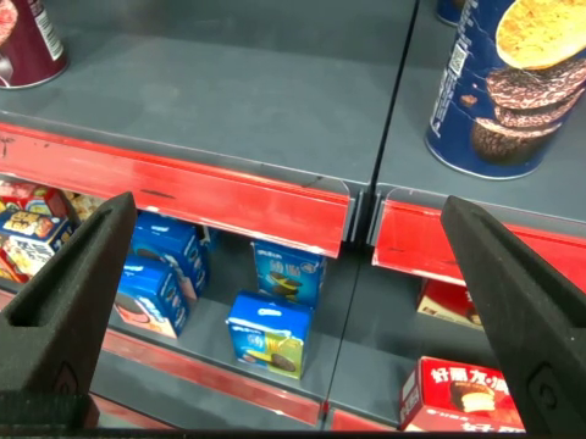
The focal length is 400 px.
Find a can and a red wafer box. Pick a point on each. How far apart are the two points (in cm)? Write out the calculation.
Can: at (535, 44), depth ≈ 16.9 cm
Red wafer box: at (455, 400), depth ≈ 42.3 cm
Gap in the image plane ≈ 28.4 cm
Depth gap = 42.3 - 16.9 = 25.4 cm
Total distance = √(gap in the image plane² + depth gap²) = √(28.4² + 25.4²) = 38.1 cm
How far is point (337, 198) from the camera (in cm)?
23.3
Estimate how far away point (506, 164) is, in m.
0.216
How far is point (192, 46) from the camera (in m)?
0.357
